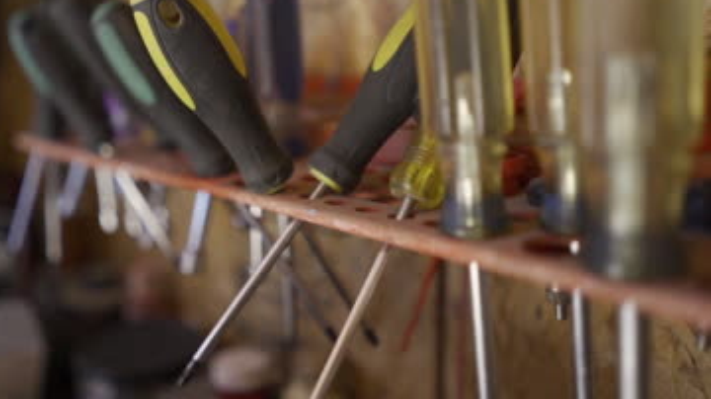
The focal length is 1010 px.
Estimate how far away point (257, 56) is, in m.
0.513
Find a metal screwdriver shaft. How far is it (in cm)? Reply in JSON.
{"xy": [245, 293], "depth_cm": 41.4}
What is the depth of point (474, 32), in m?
0.342
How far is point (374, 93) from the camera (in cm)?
40.8
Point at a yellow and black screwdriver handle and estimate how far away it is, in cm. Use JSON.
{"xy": [208, 74], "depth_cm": 41.4}
